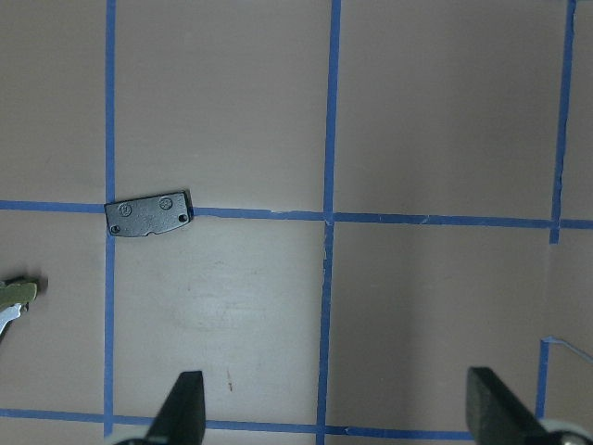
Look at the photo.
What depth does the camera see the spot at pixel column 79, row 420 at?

About 48.9 centimetres.

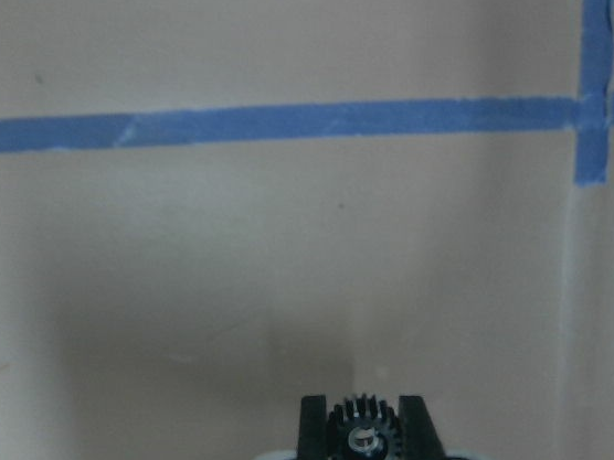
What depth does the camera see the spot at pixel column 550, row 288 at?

About 16.1 centimetres.

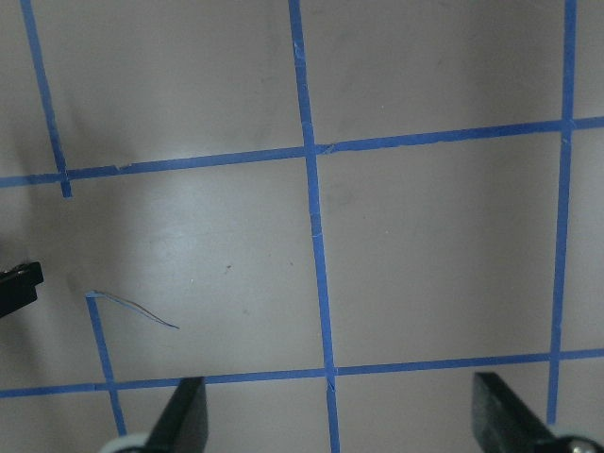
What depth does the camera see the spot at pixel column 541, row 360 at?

About 46.7 centimetres.

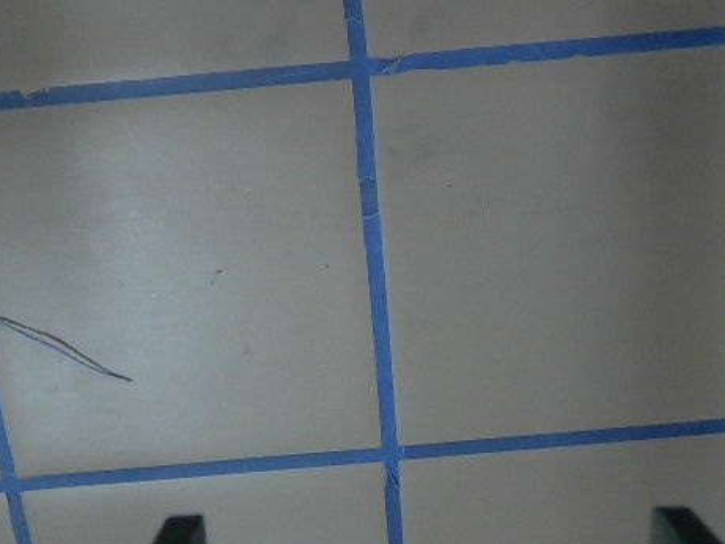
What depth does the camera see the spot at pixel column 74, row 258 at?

About 43.8 centimetres.

